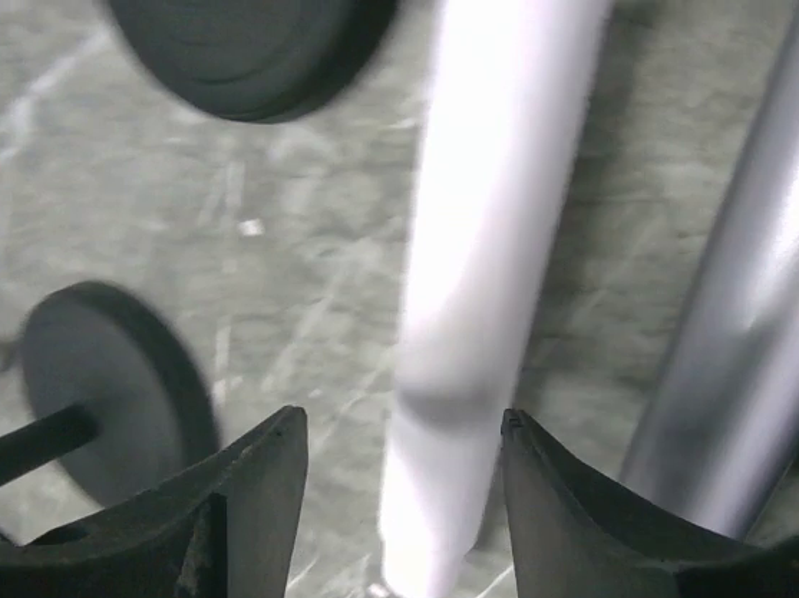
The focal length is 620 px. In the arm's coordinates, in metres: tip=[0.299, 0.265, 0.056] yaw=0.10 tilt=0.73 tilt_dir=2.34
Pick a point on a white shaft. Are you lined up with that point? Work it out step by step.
White shaft: at (518, 46)
Where the gripper would land if lowered vertically: (422, 403)
Gap right in the image: about 0.022 m
Gap up in the image: about 0.081 m
Image right, in the arm's axes = (cos(yaw), sin(yaw)) = (cos(0.10), sin(0.10)) = (0.995, 0.100)
Image up, in the arm's axes = (-sin(yaw), cos(yaw)) = (-0.100, 0.995)
Move = gap right * image right + gap up * image up = 0.022 * (0.995, 0.100) + 0.081 * (-0.100, 0.995) = (0.014, 0.083) m
Target = tip + move = (0.299, 0.265) + (0.014, 0.083) = (0.313, 0.348) m
Length of the move = sqrt(0.014^2 + 0.083^2) = 0.084 m
Lined up (within 0.02 m)? 0.084 >= 0.02, so no
